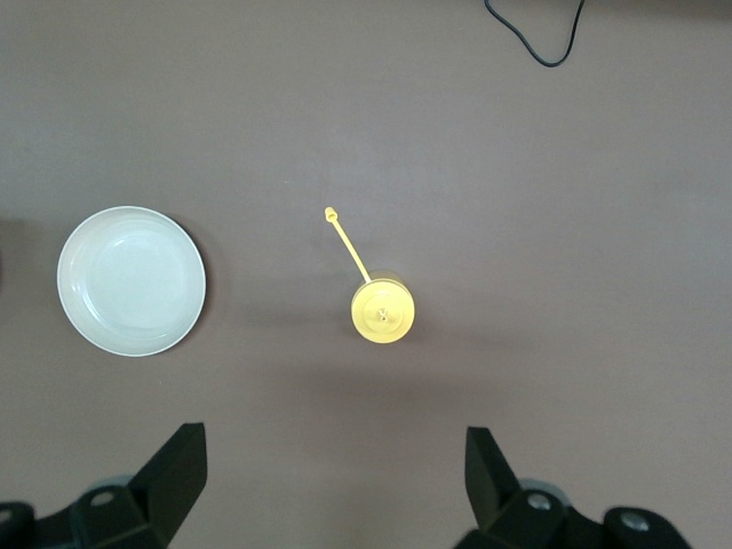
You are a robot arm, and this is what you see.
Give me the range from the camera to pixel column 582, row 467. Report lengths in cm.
60.8cm

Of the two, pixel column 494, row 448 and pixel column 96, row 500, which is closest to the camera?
pixel column 96, row 500

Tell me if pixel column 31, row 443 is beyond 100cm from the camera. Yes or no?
no

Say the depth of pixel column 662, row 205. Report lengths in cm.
57.8cm

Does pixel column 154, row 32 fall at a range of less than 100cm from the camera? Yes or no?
yes

